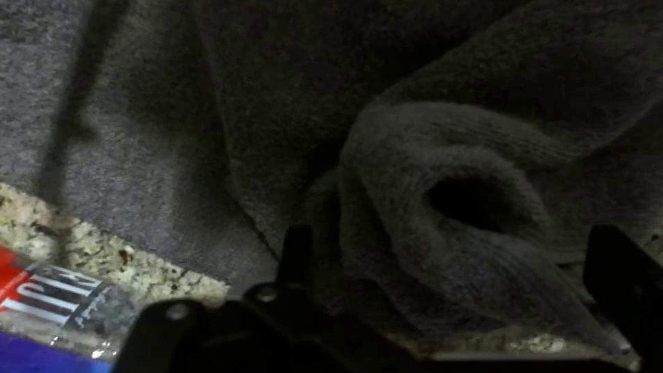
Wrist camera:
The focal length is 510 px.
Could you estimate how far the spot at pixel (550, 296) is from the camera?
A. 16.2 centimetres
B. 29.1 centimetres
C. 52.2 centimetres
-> A.
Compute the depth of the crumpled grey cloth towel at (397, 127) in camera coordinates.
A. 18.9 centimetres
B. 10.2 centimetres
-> A.
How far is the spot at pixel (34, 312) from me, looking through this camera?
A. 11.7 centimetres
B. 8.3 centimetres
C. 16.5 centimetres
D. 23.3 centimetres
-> D.
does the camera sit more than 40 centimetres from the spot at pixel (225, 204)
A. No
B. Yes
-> A.
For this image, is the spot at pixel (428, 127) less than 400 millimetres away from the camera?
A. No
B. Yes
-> B.
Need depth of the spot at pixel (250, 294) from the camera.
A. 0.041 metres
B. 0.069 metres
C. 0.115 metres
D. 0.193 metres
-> C.
